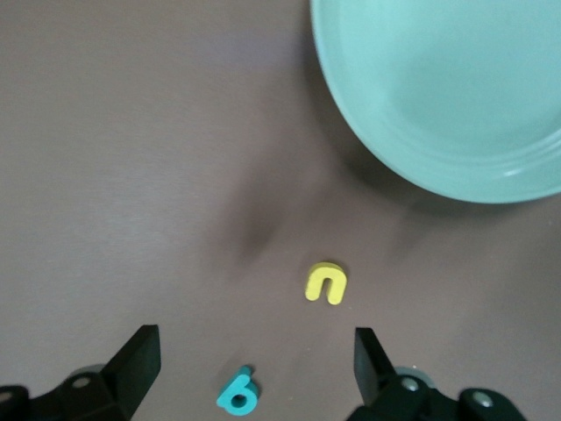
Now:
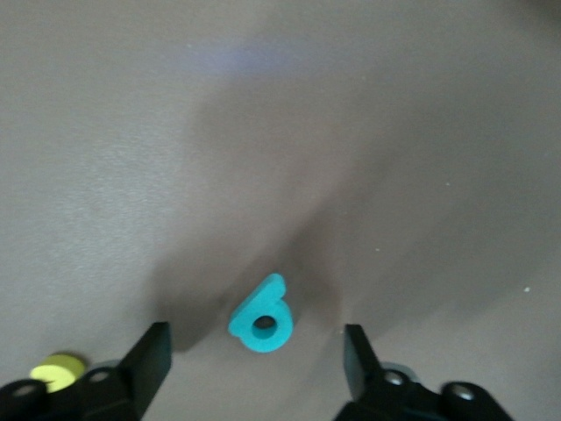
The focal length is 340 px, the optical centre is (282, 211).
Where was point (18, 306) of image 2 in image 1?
hidden
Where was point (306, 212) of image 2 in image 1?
[259, 331]
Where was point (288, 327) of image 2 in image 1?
[254, 401]
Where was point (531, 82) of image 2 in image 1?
[398, 245]
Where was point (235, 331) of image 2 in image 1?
[220, 403]
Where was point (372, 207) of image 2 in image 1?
[302, 325]
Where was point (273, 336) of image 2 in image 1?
[245, 406]
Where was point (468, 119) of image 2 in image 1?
[359, 271]
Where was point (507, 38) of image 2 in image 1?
[378, 222]
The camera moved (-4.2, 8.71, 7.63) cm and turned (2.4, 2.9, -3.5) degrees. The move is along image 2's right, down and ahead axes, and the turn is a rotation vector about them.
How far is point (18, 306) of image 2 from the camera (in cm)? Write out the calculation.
Same point in image 1: hidden, so can't triangulate
Depth by eye ~ 14.8 cm
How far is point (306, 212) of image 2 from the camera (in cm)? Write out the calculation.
Same point in image 1: (259, 331)
Lens distortion: small
With the camera's turn undone = (259, 331) rotated by (-2.4, -2.9, 3.5) degrees = (233, 346)
Shift in y = 346 - 212 = 134 px
Pixels from centre = 346 - 211 = 135 px
Depth = (focal length * move down - pixels from centre * move ahead) / shift = (340 * 8.71 - 135 * 7.63) / 134 = (2961.4 - 1030.05) / 134 = 1931.35 / 134 = 14.4 cm
